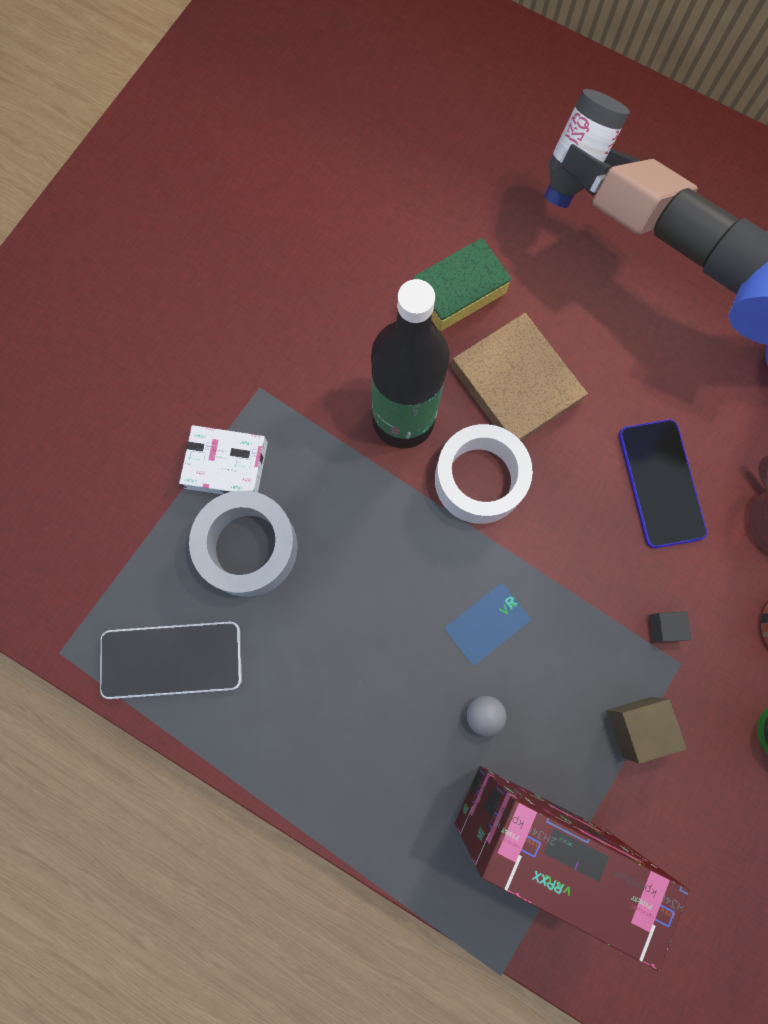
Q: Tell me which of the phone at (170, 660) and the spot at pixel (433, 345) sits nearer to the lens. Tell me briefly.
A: The spot at pixel (433, 345), it seems.
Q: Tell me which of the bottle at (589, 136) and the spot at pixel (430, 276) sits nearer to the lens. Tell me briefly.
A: The bottle at (589, 136), it seems.
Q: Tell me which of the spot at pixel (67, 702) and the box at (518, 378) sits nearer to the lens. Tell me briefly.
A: The box at (518, 378), it seems.
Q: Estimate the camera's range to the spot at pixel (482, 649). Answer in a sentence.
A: It's about 0.832 m away.
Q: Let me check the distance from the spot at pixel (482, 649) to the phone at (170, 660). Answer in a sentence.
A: It comes to 0.352 m.
